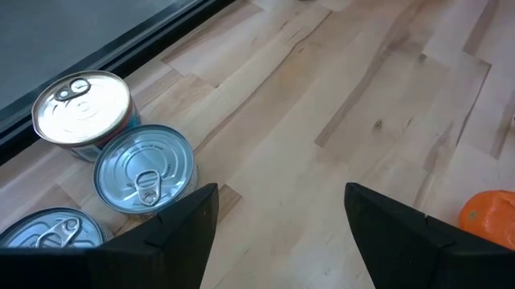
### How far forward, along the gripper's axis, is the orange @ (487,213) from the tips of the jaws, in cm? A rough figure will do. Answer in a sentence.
The forward distance from the fingertips along the tool axis to the orange @ (487,213) is 8 cm.

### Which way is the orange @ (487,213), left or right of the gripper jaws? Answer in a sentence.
From the hand's current position, the orange @ (487,213) is to the right.

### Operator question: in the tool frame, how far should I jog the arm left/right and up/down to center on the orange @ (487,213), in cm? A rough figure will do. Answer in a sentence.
The sideways and vertical offset from the gripper's axis to the orange @ (487,213) is 18 cm right and 7 cm down.

